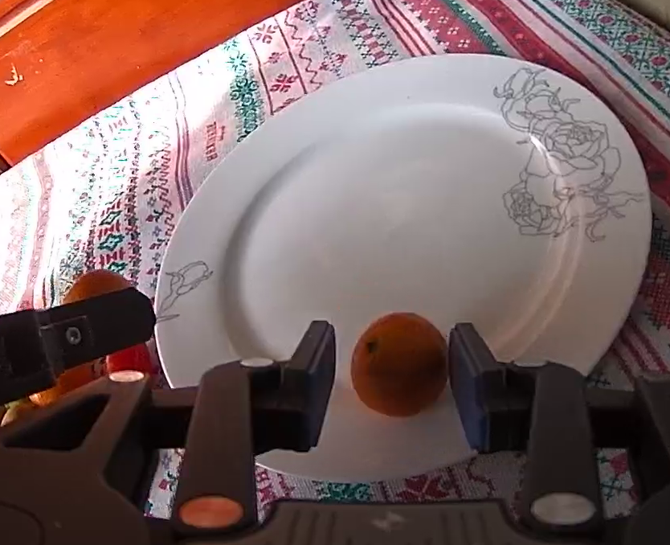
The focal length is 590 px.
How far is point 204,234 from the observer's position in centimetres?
27.4

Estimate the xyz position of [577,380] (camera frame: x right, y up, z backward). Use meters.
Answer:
(0.038, -0.018, -0.088)

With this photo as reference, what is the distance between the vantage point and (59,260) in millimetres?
332

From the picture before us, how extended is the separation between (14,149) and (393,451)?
400mm

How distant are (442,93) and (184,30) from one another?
0.684 feet

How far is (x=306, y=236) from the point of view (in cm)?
25.7

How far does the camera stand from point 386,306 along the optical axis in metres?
0.22

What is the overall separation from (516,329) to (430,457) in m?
0.05

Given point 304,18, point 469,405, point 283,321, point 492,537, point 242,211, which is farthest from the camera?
point 304,18

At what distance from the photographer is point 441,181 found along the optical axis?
24.5 centimetres

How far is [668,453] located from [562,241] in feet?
0.48

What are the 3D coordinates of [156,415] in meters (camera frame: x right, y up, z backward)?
(-0.029, -0.023, -0.091)

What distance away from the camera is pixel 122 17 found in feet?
1.20

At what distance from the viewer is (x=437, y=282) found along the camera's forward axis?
8.51 inches

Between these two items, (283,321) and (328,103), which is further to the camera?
(328,103)

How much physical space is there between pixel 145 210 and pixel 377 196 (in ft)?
0.46

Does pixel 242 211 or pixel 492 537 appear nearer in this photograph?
pixel 492 537

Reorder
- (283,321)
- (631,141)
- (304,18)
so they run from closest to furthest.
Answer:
(631,141), (283,321), (304,18)

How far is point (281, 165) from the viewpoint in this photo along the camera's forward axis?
28.6 cm

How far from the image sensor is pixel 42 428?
7.7 centimetres

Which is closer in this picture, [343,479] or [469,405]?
[469,405]

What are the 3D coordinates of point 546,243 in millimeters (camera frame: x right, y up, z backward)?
(75, 9, -205)

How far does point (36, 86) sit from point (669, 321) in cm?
42.4
